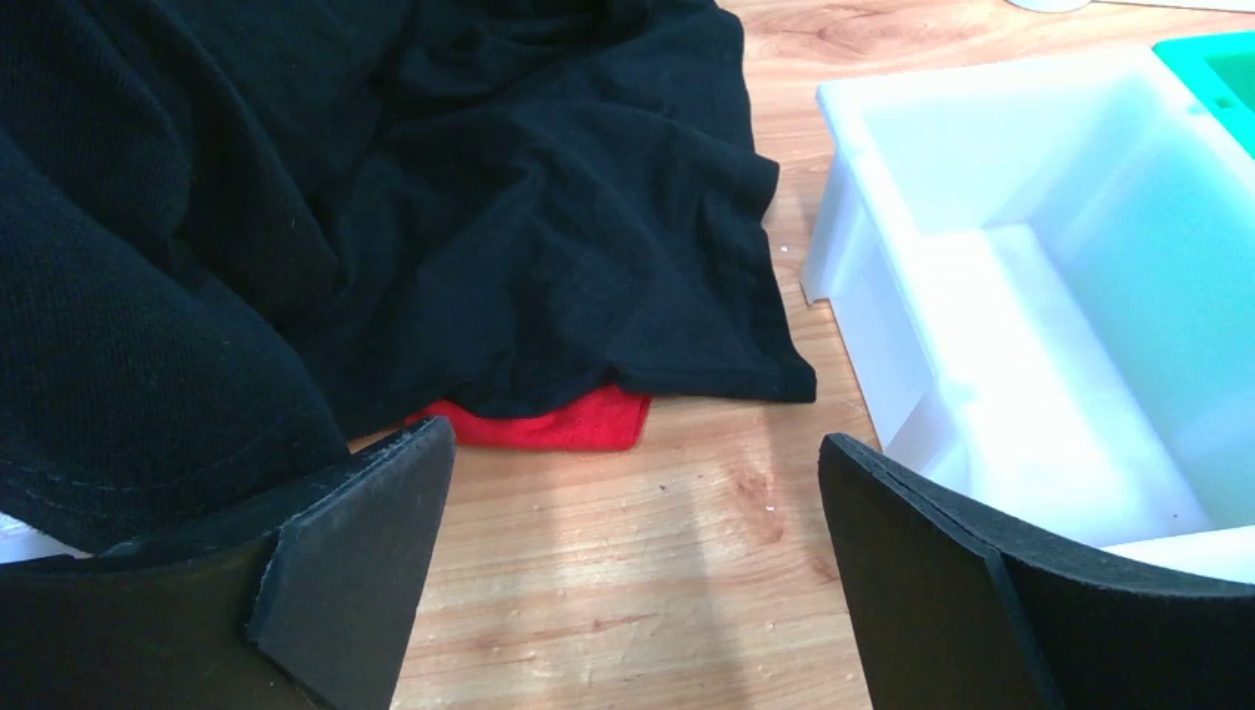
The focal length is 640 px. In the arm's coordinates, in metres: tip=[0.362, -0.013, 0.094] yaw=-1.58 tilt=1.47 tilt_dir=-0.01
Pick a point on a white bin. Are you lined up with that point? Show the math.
White bin: pixel (1030, 265)
Where the gripper would land, going straight down: (652, 551)
Error right in the picture ≈ 0.161 m
Error up in the picture ≈ 0.119 m
Picture right, in the arm's axes = (cos(yaw), sin(yaw)) = (cos(-1.58), sin(-1.58)) = (-0.009, -1.000)
Picture up, in the arm's axes = (-sin(yaw), cos(yaw)) = (1.000, -0.009)
Move = error right × picture right + error up × picture up = 0.161 × (-0.009, -1.000) + 0.119 × (1.000, -0.009) = (0.118, -0.162) m
Target = tip + move = (0.362, -0.013) + (0.118, -0.162) = (0.480, -0.175) m
Distance to move = √(0.118² + (-0.162)²) = 0.200 m
Lined up (within 0.02 m)? 0.200 ≥ 0.02, so no
